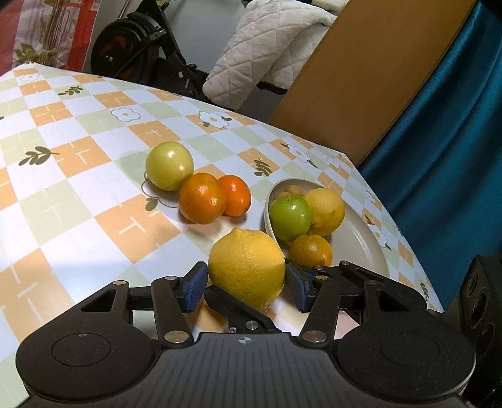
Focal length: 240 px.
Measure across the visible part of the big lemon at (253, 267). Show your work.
True span ≈ 5.5 cm
Opposite edges: (214, 243), (283, 285)
Span in pixels = √((283 − 214)² + (285 − 243)²) = 81 px
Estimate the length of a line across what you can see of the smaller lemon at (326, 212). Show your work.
True span ≈ 5.5 cm
Opposite edges: (322, 187), (330, 234)
Span in pixels = √((330 − 322)² + (234 − 187)²) = 48 px
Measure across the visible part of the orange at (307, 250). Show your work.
True span ≈ 4.1 cm
Opposite edges: (288, 250), (331, 250)
Span in pixels = 331 − 288 = 43 px
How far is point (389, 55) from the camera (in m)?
0.46
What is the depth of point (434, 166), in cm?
49.0
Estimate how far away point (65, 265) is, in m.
0.13
